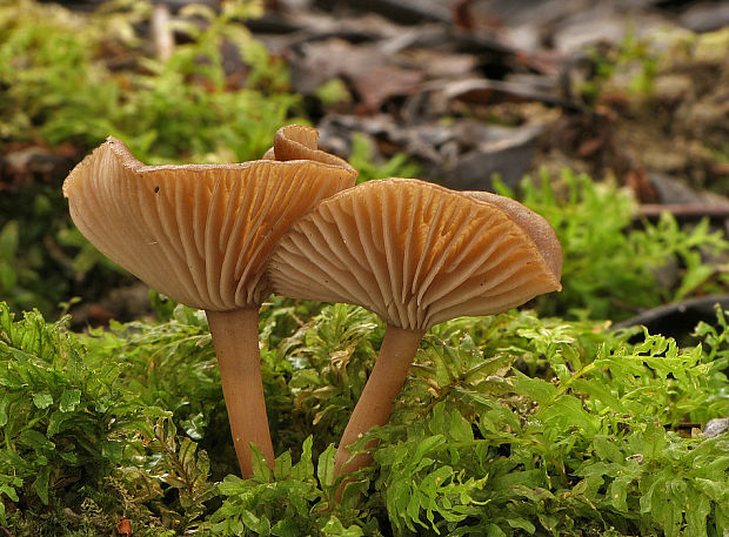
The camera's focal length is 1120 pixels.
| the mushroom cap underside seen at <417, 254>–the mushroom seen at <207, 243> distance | 2.8 centimetres. |
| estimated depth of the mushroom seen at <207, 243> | 15.1 centimetres. |
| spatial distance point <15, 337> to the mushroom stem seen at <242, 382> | 3.5 centimetres. |
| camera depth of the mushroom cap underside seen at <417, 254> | 15.0 centimetres. |
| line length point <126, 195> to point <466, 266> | 4.6 centimetres. |
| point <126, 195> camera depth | 14.7 centimetres. |
